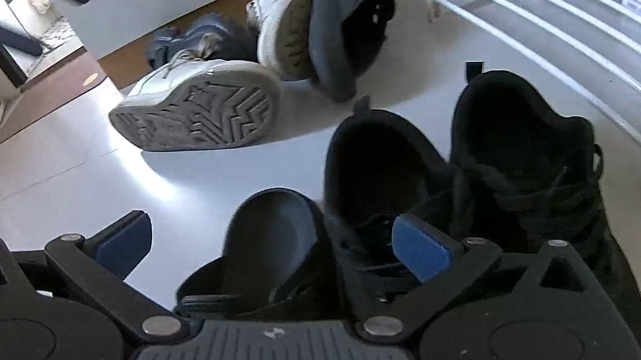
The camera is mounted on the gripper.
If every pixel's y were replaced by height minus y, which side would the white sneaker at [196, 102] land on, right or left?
left
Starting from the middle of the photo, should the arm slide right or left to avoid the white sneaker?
right
